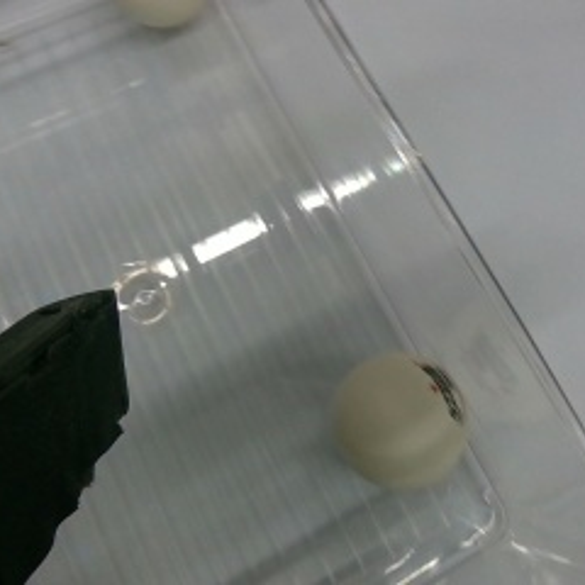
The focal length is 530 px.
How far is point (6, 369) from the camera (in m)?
0.065
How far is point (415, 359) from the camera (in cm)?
17.8
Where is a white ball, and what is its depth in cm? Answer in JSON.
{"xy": [398, 422], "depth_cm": 16.3}
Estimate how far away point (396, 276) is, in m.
0.194
